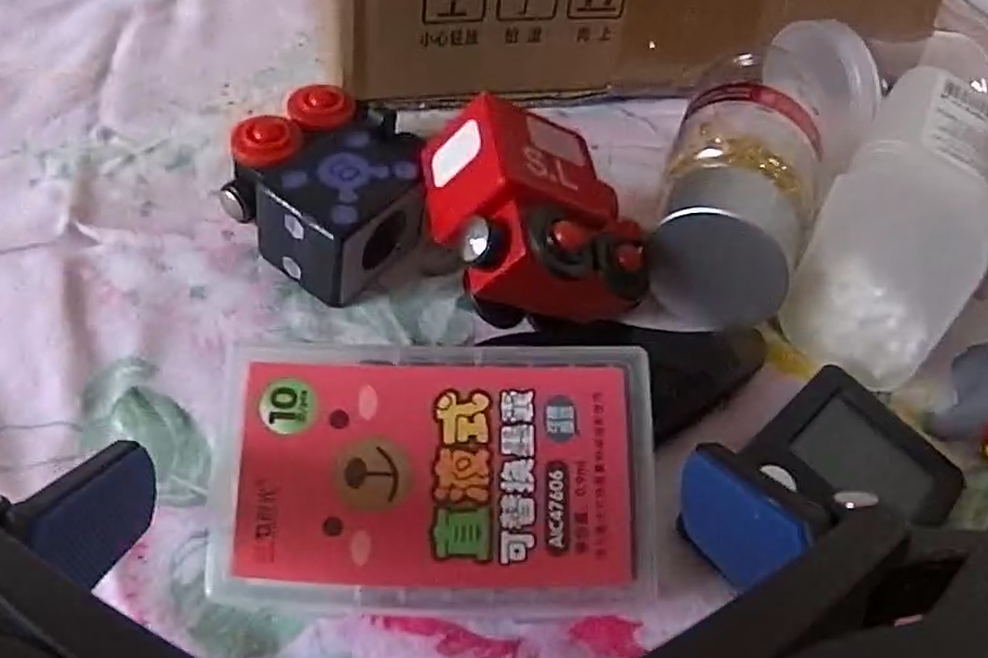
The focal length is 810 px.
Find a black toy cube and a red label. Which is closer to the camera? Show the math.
Black toy cube: pixel (334, 214), depth ≈ 19.2 cm
Red label: pixel (443, 485), depth ≈ 14.4 cm
Compare the depths: 14.4 < 19.2
Closer to the camera: red label
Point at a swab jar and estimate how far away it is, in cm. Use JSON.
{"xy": [902, 241], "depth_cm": 17.1}
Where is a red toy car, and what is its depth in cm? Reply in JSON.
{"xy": [528, 209], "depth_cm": 18.0}
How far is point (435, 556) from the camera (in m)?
0.140
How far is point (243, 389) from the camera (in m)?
0.152
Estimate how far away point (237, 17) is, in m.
0.311
